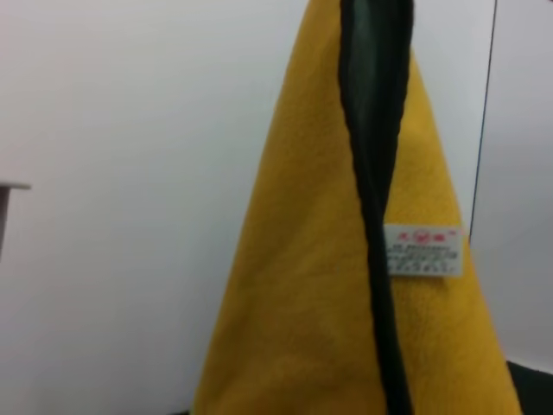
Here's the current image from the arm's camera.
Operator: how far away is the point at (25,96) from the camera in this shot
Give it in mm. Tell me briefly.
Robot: The z-distance from the camera to the point at (25,96) is 378 mm.
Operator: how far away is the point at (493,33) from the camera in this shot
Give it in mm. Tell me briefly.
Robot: The z-distance from the camera to the point at (493,33) is 846 mm.
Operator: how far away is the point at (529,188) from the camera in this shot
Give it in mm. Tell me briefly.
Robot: The z-distance from the camera to the point at (529,188) is 802 mm.
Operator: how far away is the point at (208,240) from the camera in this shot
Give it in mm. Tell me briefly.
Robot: The z-distance from the camera to the point at (208,240) is 497 mm.
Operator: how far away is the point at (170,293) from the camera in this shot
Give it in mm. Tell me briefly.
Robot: The z-distance from the camera to the point at (170,293) is 474 mm.
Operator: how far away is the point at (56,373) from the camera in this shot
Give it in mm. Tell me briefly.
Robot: The z-distance from the camera to the point at (56,373) is 409 mm.
